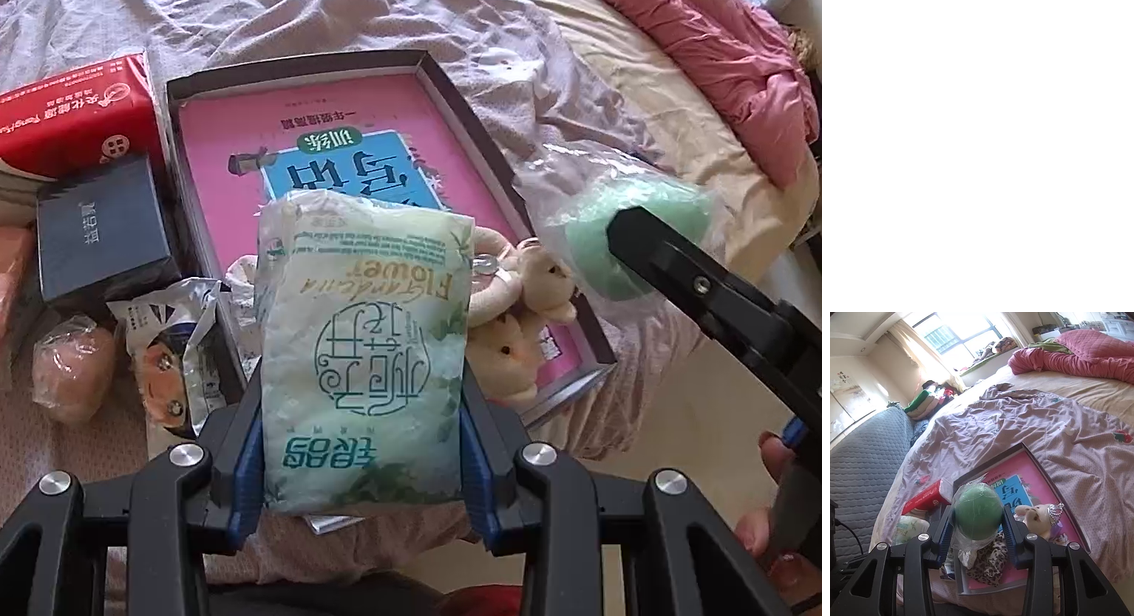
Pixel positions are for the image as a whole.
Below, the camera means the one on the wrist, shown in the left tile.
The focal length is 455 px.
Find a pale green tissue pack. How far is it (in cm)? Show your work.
Position in the image: (363, 356)
Edges: (261, 350), (463, 363)
Size in the image = sqrt((463 - 261)**2 + (363 - 350)**2) = 202 px
Real size ~ 4.5 cm
Depth = focal length * real size / size in the image = 455 * 4.5 / 202 = 10.1 cm
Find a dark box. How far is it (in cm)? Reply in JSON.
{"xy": [101, 238], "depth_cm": 20.1}
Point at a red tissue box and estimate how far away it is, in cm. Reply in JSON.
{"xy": [37, 134], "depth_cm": 19.5}
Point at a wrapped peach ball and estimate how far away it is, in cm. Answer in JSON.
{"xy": [67, 371], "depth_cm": 17.5}
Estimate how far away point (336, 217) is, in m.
0.10
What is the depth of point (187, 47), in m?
0.35
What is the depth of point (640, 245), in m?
0.12
